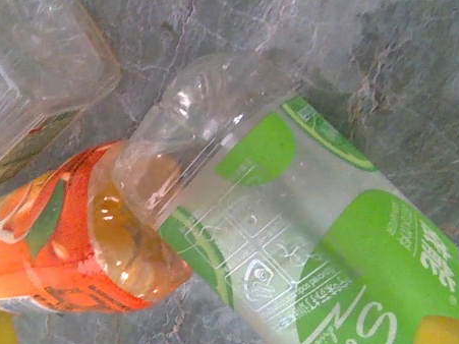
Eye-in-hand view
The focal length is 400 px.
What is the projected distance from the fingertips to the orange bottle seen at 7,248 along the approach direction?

2.1 inches

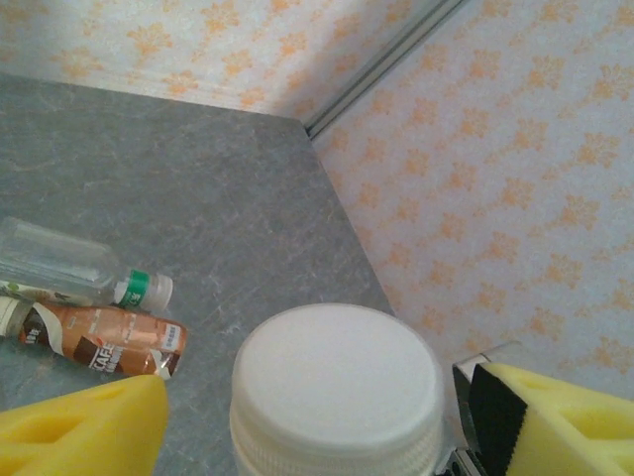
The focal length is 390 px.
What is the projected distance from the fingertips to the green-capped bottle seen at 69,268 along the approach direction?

9.2 inches

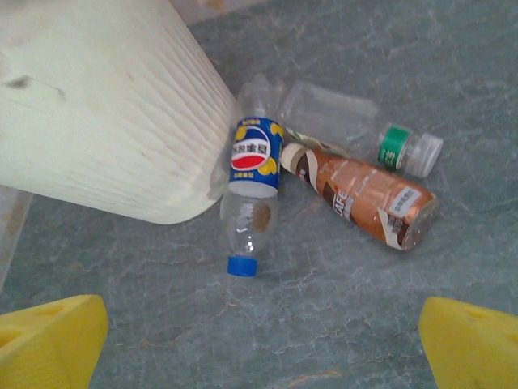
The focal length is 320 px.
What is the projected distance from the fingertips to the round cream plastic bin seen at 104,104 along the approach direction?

6.6 inches

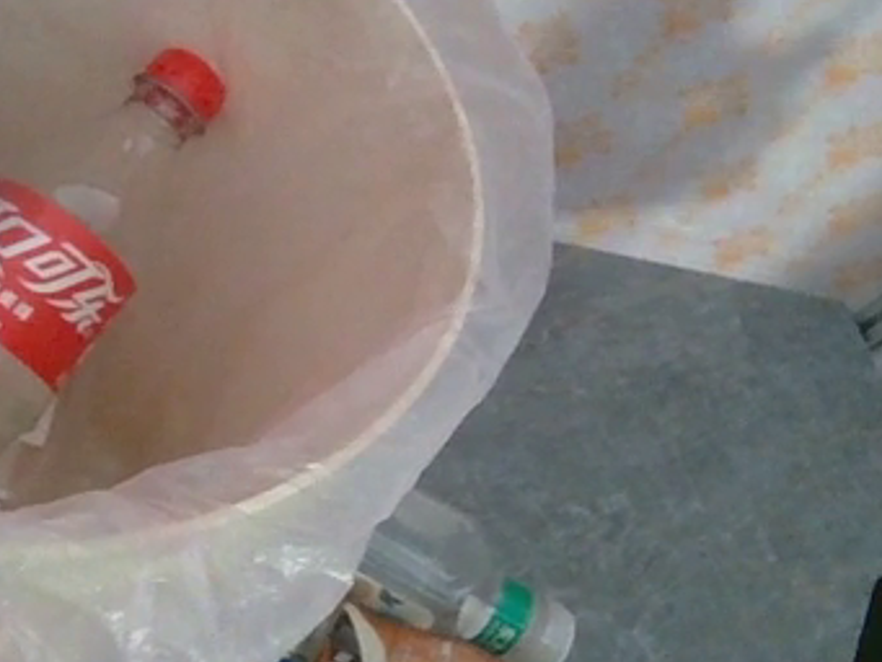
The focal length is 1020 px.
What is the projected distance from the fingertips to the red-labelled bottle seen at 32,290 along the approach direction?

8.1 inches

